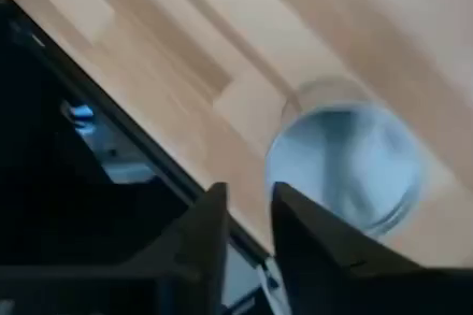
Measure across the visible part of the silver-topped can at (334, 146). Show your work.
Real span ≈ 9.9 cm
Opposite edges: (284, 126), (422, 183)
Span in the image = √((422 - 284)² + (183 - 126)²) = 149 px
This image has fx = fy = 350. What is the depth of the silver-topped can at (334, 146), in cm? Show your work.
Depth = focal length × real span / span in the image = 350 × 9.9 / 149 = 23.3 cm
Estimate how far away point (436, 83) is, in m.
0.215
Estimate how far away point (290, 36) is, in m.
0.231
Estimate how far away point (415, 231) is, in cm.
24.2
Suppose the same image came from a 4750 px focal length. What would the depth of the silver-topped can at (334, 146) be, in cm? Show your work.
Depth = focal length × real span / span in the image = 4750 × 9.9 / 149 = 315.6 cm
